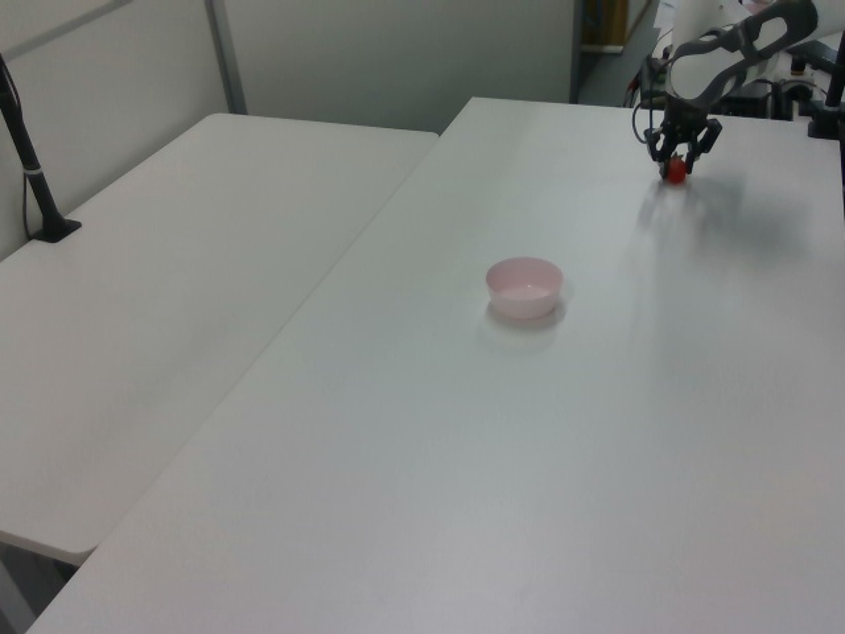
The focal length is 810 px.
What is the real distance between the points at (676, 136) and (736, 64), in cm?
29.1
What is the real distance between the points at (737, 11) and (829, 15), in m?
0.216
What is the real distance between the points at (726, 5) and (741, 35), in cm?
14.3
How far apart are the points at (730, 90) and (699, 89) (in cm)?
5.8
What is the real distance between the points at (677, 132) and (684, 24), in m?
0.211
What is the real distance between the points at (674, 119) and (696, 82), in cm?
20.6
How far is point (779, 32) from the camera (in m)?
1.088
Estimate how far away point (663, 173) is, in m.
1.518
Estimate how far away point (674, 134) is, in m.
1.450
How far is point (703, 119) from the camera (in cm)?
141.0
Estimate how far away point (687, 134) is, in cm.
145.5
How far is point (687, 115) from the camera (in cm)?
139.8
